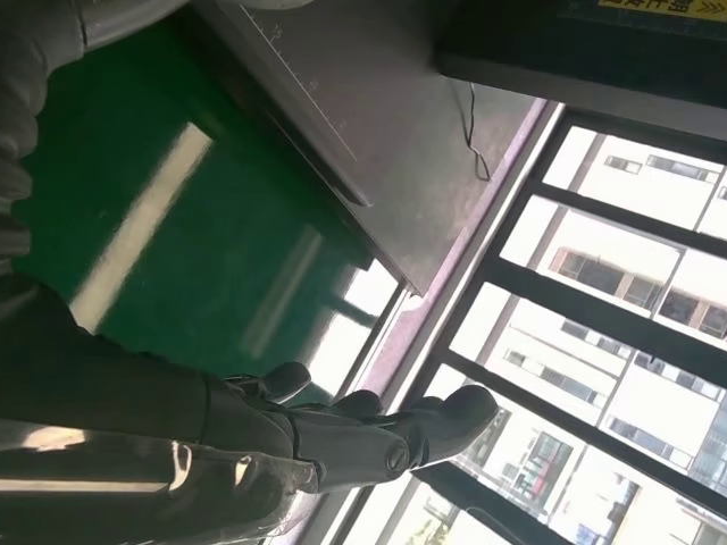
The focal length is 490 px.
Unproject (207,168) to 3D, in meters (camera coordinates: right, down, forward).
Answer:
(-0.096, -0.064, 0.302)

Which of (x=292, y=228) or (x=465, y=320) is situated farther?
(x=465, y=320)

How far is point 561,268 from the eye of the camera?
6.716ft

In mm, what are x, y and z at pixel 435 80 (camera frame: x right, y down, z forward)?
(55, -148, 376)

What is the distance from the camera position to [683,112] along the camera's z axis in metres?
0.289

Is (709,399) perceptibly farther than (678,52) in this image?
Yes

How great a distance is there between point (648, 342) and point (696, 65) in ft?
5.646

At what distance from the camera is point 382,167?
0.365 m

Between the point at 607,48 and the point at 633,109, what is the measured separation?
0.042 metres

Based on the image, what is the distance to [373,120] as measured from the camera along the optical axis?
33.4 cm

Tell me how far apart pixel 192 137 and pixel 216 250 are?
8.1 centimetres

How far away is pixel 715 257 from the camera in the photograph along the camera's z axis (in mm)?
1889

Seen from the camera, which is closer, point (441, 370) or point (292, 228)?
point (292, 228)

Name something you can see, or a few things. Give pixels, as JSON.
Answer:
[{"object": "belt", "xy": [191, 226]}]

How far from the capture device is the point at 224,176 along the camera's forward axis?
1.034 feet

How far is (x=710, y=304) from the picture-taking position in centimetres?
183.4

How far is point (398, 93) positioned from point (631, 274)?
6.330ft

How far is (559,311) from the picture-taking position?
1.860 m
